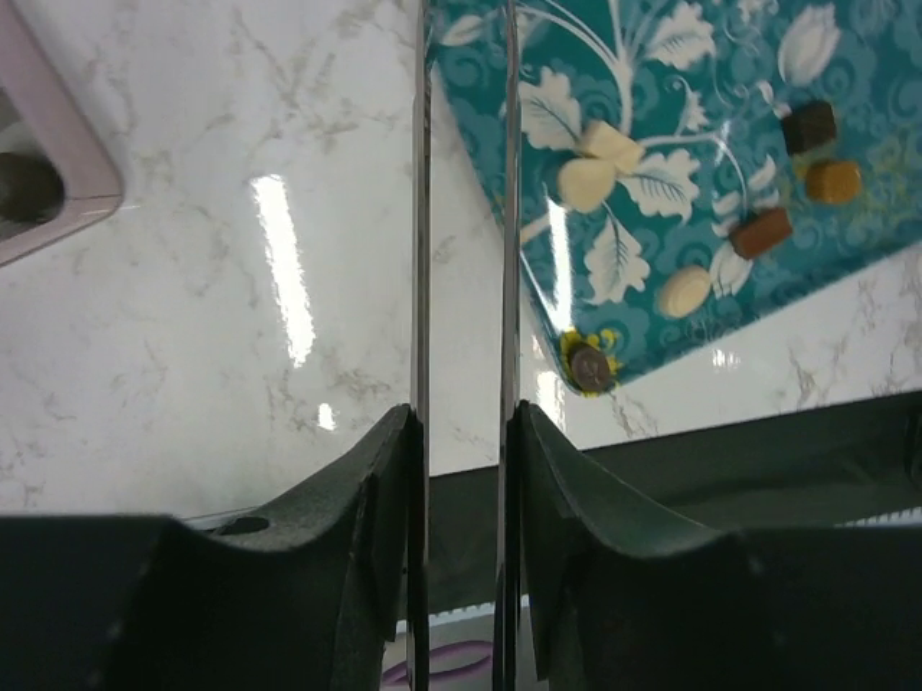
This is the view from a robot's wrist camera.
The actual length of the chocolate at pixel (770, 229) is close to 4.0 centimeters.
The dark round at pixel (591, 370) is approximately 2.7 centimeters in width.
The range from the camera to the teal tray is 34.2 centimeters.
